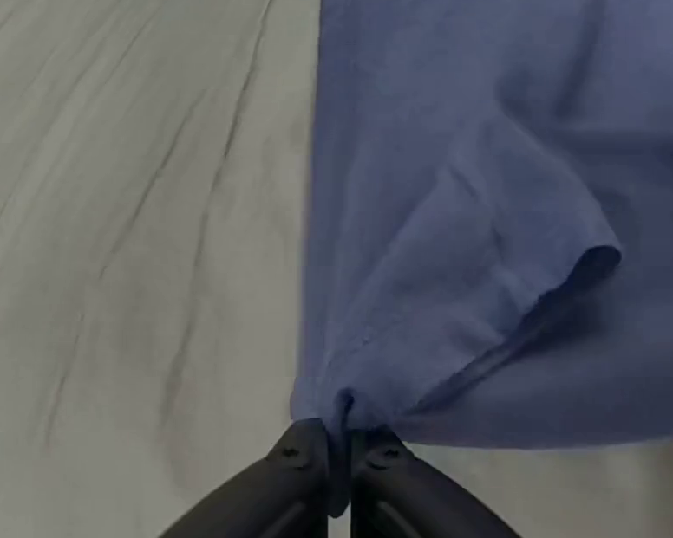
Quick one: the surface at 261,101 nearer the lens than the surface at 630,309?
no
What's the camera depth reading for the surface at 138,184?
The surface at 138,184 lies at roughly 217mm from the camera.
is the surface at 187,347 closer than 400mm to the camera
yes
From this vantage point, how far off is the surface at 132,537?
Relative to the camera, the surface at 132,537 sits at a depth of 158mm.
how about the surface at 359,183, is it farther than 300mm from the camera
no
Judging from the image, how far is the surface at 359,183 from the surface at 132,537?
Measured point to point, the surface at 359,183 and the surface at 132,537 are 164mm apart.
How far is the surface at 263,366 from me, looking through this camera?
From where the picture was taken, the surface at 263,366 is about 177mm away.
